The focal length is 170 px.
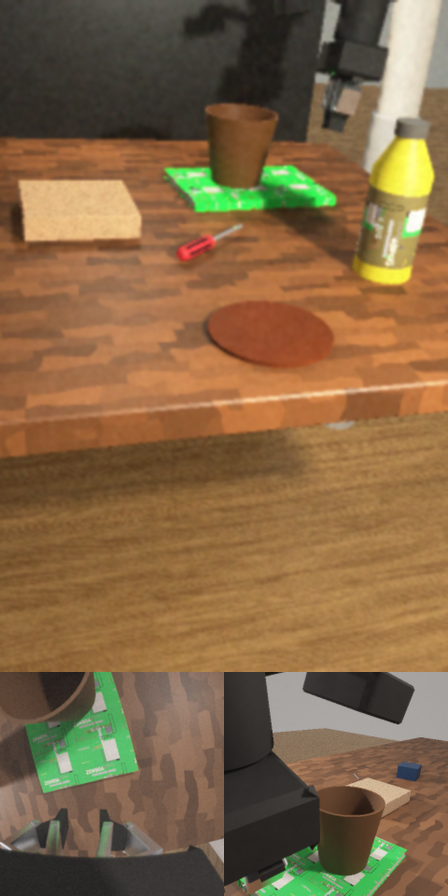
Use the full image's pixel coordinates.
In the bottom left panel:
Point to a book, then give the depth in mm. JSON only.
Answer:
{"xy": [84, 743], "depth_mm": 185}

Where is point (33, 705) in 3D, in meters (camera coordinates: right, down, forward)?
(-0.081, -0.082, 0.144)

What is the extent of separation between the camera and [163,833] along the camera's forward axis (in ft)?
0.697

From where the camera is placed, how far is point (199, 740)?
18.2 centimetres

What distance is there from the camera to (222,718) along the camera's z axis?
0.172 m

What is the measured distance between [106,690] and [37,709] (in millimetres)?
80

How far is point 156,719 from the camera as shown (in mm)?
182

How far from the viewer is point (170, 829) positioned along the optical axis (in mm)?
210

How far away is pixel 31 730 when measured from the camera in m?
0.187

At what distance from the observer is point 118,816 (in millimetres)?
212

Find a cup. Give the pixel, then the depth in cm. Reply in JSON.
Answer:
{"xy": [43, 696], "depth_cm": 16.3}

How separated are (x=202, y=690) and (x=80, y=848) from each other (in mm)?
276

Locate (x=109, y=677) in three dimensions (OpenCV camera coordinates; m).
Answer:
(-0.001, -0.123, 0.165)

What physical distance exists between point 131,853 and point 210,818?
15.7 cm

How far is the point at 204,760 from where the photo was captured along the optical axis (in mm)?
187
